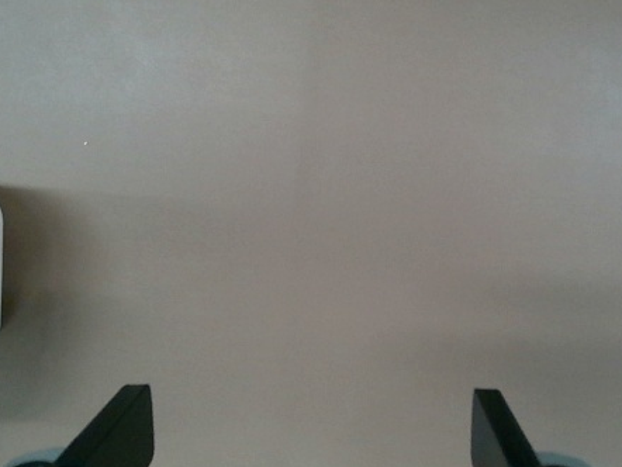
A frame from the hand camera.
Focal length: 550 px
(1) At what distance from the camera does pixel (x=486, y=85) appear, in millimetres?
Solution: roughly 540 mm
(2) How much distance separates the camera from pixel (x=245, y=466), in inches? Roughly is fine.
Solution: roughly 25 in
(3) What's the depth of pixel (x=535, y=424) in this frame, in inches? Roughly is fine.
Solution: roughly 23 in
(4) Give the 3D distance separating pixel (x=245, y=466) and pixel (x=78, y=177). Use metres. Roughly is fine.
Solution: roughly 0.36 m
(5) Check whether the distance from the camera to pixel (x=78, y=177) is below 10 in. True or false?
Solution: false
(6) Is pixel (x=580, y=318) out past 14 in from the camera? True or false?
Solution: true
